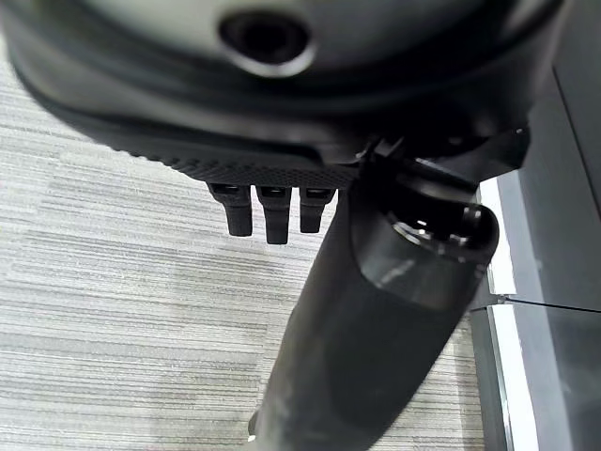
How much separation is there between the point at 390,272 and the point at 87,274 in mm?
658

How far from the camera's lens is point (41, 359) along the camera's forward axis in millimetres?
484

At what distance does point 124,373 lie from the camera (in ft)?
1.669

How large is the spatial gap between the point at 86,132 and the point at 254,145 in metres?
0.035

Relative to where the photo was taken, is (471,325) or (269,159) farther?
(471,325)

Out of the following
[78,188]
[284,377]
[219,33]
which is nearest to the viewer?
[219,33]

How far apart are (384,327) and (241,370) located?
56.4 cm

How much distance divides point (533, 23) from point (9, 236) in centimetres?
78.2

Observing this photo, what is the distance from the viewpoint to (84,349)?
0.506 metres

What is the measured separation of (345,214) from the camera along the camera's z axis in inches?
3.21

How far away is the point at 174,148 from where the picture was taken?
6.6 cm

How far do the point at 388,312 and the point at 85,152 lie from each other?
2.535 ft

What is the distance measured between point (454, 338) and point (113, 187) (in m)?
0.850

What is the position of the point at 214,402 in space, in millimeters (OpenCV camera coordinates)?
(-187, 310, 532)

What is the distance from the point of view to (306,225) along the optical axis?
0.180 m

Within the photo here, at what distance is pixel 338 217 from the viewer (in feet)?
0.277

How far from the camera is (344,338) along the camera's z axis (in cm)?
8.4

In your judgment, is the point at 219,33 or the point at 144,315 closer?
the point at 219,33

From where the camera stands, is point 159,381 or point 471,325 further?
point 471,325

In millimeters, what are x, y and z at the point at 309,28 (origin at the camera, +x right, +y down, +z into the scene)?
(-1, -32, 43)

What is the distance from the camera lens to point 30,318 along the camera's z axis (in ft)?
1.634

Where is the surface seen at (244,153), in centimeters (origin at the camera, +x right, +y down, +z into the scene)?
(-1.7, -2.0, 6.8)

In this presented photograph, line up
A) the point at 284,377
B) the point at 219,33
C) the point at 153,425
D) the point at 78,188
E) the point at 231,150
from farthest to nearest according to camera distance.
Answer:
1. the point at 78,188
2. the point at 153,425
3. the point at 284,377
4. the point at 231,150
5. the point at 219,33
